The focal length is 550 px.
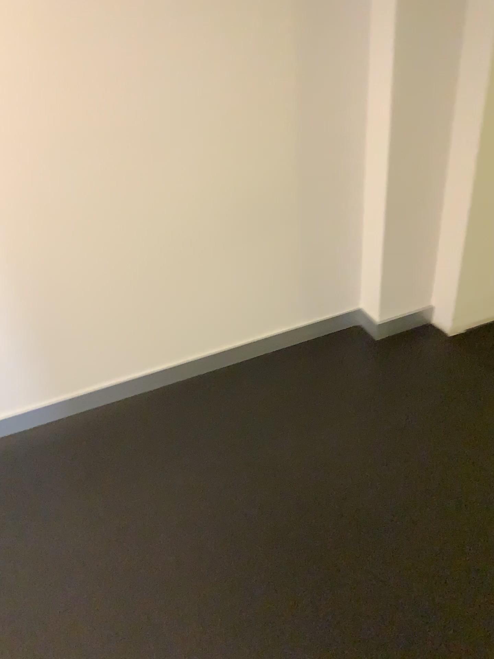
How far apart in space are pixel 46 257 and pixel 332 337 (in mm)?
1153

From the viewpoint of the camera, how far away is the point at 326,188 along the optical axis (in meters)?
1.92

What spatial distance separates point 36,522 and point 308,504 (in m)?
0.83

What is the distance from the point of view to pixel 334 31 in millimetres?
1629

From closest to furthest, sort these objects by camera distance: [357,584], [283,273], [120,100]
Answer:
[357,584] → [120,100] → [283,273]

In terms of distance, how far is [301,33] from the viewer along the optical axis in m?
1.60

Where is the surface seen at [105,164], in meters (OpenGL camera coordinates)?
(-0.42, 0.48, -1.61)

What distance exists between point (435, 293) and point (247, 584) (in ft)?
4.34

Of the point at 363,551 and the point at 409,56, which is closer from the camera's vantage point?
the point at 363,551

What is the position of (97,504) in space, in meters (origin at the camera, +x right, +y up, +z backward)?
(-0.46, -0.55, -1.69)

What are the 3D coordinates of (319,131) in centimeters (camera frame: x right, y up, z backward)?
(23, 64, -179)

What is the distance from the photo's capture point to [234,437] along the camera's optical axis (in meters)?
1.86

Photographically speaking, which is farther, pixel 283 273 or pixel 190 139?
pixel 283 273

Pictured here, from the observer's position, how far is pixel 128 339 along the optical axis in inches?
77.1

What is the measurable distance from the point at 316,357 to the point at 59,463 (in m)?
1.02

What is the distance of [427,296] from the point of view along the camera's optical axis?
2.19m

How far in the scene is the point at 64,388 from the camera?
1964 millimetres

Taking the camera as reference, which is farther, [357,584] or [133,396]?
[133,396]

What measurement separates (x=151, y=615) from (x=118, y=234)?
1.10 m

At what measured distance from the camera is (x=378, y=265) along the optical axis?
2.06 metres

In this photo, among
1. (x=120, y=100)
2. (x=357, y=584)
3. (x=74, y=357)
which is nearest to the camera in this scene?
(x=357, y=584)

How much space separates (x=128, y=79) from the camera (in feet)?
4.94

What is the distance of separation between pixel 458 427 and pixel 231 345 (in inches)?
34.1
